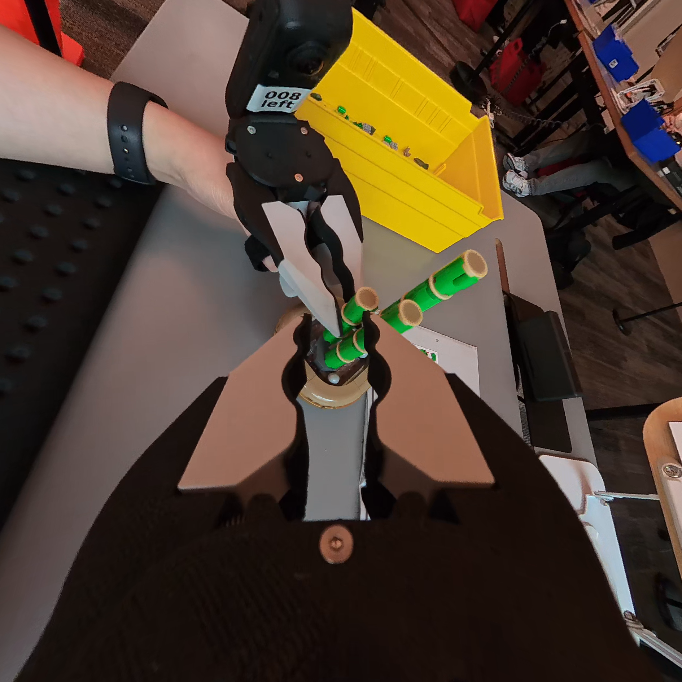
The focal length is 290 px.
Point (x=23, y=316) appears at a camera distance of 7 inches.
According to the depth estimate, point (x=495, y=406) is 16 inches from the camera.
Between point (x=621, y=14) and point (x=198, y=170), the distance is 178 inches.
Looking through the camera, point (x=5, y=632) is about 6 inches away.
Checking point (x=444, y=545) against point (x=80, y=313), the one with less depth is point (x=444, y=545).
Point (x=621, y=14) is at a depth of 103 inches.
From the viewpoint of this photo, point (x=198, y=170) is 9 inches away.
